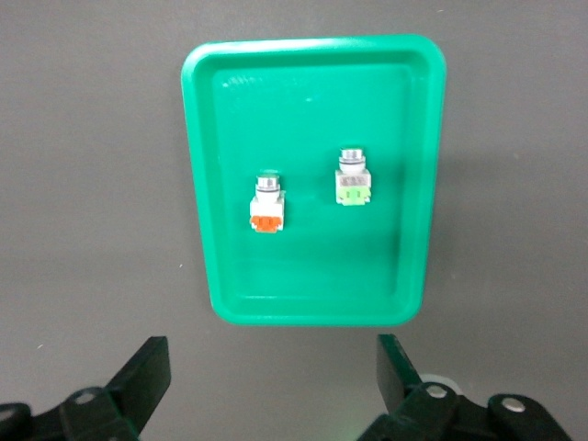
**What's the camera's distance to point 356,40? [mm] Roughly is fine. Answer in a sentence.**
The depth is 346 mm.

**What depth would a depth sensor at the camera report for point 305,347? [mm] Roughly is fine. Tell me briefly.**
Close to 505 mm.

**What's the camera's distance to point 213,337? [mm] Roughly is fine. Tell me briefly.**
Somewhere near 508 mm.

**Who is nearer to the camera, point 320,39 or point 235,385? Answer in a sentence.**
Point 320,39 is nearer the lens.

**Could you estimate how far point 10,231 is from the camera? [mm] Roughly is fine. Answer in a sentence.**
Point 10,231 sits about 465 mm away.

